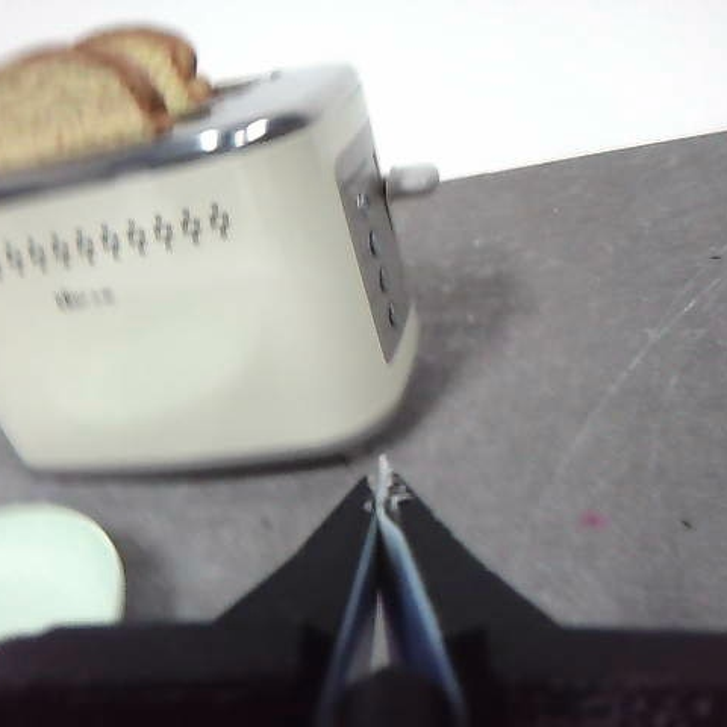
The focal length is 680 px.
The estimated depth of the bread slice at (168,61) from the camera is 36.0 centimetres.
